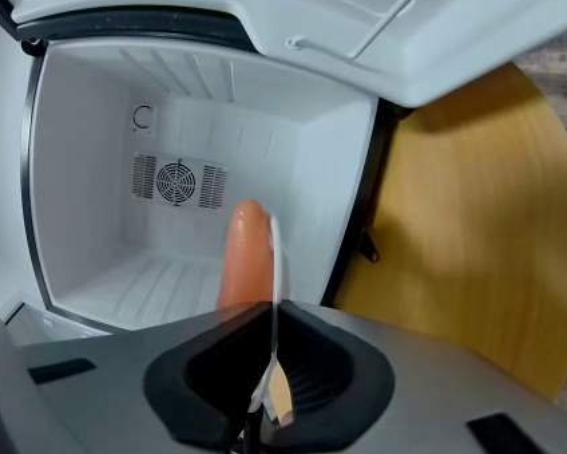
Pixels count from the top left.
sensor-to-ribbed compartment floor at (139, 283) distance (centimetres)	32.3
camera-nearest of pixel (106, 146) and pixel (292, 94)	pixel (292, 94)
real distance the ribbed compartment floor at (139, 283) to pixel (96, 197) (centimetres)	17.7
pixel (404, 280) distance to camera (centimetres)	20.5
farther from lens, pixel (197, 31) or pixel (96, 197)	pixel (96, 197)
